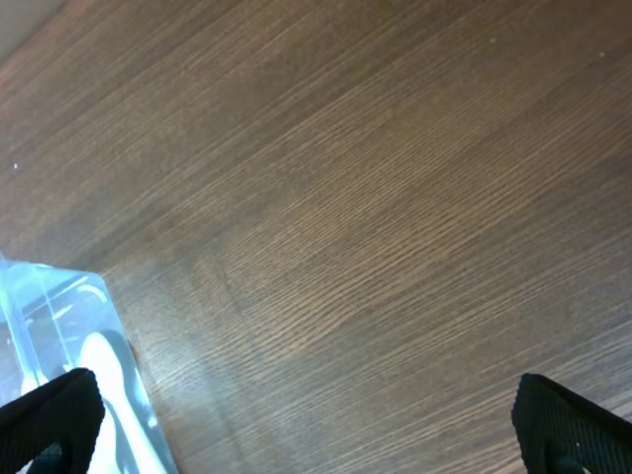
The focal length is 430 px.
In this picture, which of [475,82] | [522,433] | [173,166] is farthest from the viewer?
[173,166]

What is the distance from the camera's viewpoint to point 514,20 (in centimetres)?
28.4

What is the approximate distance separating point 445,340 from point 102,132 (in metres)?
0.322

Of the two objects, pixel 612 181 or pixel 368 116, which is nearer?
pixel 612 181

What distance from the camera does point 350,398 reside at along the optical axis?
282 mm

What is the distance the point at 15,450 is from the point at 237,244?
0.251 metres

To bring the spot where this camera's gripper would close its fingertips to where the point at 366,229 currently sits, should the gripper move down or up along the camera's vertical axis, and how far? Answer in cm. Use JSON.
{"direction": "up", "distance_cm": 3.9}

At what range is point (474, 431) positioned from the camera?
26.0cm

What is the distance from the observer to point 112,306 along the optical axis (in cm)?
33.8

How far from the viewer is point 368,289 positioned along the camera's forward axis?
288mm

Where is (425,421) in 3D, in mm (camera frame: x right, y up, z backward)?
(69, -116, -268)

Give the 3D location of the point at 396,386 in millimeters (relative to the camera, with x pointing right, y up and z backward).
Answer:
(52, -96, -275)

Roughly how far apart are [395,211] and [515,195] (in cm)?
7.5

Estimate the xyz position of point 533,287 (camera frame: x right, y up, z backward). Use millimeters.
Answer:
(132, -31, -261)

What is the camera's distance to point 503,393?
259 mm

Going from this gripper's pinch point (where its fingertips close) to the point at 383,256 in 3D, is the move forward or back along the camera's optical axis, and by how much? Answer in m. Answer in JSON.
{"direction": "forward", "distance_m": 0.193}

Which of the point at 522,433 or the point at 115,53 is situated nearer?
the point at 522,433

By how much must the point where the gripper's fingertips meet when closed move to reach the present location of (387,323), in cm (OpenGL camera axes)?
(4.9, -2.2, -18.7)

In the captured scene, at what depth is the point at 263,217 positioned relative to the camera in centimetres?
31.4

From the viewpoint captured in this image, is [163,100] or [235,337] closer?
[235,337]

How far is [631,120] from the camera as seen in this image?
0.849ft

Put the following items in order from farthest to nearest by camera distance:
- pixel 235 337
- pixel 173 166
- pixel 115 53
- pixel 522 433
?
pixel 115 53 → pixel 173 166 → pixel 235 337 → pixel 522 433

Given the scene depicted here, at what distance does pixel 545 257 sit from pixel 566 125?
0.275 feet

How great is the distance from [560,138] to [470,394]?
16.8cm

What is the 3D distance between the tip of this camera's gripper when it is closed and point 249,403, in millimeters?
225

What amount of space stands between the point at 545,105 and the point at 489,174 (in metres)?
0.055

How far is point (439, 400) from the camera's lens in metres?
0.268
